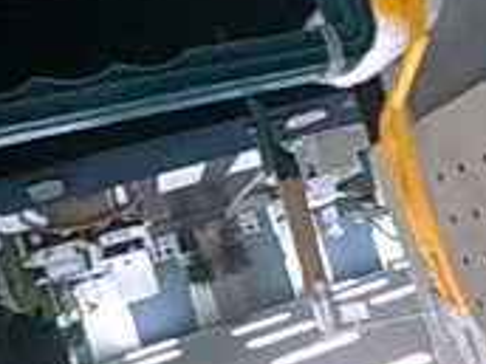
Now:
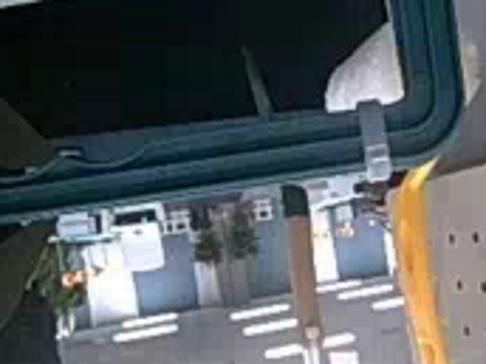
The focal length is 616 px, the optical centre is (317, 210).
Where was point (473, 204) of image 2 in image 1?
[454, 138]
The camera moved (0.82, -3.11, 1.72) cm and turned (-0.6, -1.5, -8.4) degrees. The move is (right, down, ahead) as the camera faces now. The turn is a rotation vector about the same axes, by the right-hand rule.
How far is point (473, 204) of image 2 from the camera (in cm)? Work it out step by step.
In image 1: (454, 138)
Lens distortion: small
With the camera's turn undone = (454, 138) rotated by (0.6, 1.5, 8.4) degrees = (481, 153)
Parallax in y = 153 - 204 = -51 px
Pixels from centre = 153 - 210 = -57 px
Depth = (focal length * move down - pixels from centre * move ahead) / parallax = (616 * (-3.11) - (-57) * 1.72) / (-51) = (-1915.76 - (-98.04)) / (-51) = -1817.72 / (-51) = 35.6 cm
